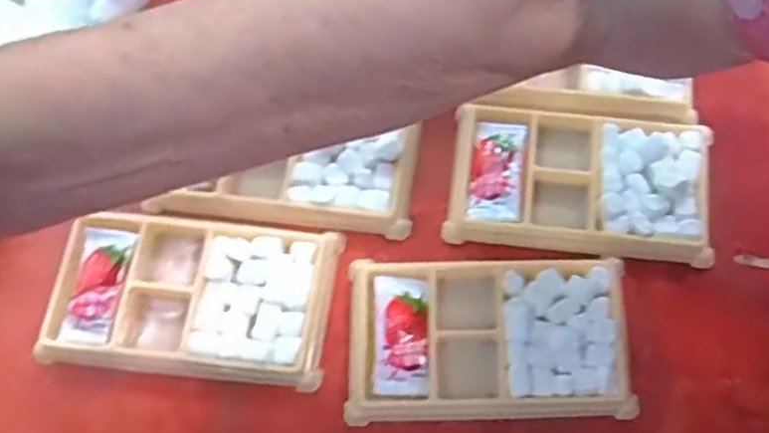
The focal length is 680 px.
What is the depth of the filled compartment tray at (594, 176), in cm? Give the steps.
Edge pixels: (452, 171), (710, 195)
Real size ~ 13.6 cm
Size in the image = sqrt((710 - 452)**2 + (195 - 171)**2) = 259 px
Depth = focal length * real size / size in the image = 680 * 13.6 / 259 = 35.7 cm
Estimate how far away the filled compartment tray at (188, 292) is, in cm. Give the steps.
Edge pixels: (51, 290), (328, 320)
Real size ~ 13.8 cm
Size in the image = sqrt((328 - 51)**2 + (320 - 290)**2) = 279 px
Depth = focal length * real size / size in the image = 680 * 13.8 / 279 = 33.6 cm
